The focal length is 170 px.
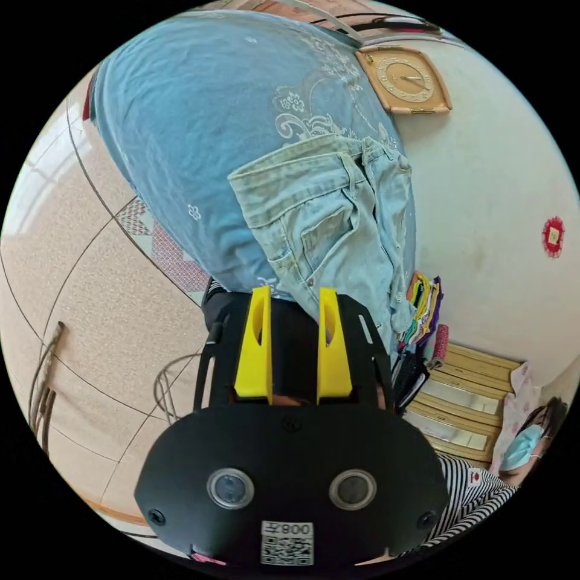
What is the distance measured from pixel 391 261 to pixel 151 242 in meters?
0.84

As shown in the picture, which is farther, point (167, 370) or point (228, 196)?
point (167, 370)

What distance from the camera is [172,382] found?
0.67 meters

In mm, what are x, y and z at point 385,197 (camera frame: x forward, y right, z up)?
(368, 249, 260)

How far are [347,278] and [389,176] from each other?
0.31 m

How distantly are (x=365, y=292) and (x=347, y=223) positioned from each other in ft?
0.67

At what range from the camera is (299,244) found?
0.22 metres

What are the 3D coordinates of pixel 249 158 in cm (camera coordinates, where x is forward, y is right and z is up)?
(15.7, -4.9, 15.9)

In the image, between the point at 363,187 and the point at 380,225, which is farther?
the point at 380,225

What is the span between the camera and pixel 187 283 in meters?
0.65

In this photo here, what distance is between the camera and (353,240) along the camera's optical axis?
0.966 ft

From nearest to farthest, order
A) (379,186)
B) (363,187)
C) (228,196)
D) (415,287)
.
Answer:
(228,196), (363,187), (379,186), (415,287)

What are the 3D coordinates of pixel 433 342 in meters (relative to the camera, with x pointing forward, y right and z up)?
(1.151, 1.247, -0.412)

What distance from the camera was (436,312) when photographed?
0.83m

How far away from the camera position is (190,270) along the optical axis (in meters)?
0.65

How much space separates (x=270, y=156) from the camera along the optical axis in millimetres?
164

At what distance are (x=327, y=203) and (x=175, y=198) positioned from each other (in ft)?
0.68

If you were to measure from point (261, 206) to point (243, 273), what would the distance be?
0.422ft

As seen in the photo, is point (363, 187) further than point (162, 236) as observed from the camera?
No

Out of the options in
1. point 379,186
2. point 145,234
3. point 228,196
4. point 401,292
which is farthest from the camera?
point 401,292

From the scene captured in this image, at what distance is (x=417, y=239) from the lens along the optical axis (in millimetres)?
973

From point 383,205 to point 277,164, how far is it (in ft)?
1.17

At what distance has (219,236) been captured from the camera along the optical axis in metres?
0.21
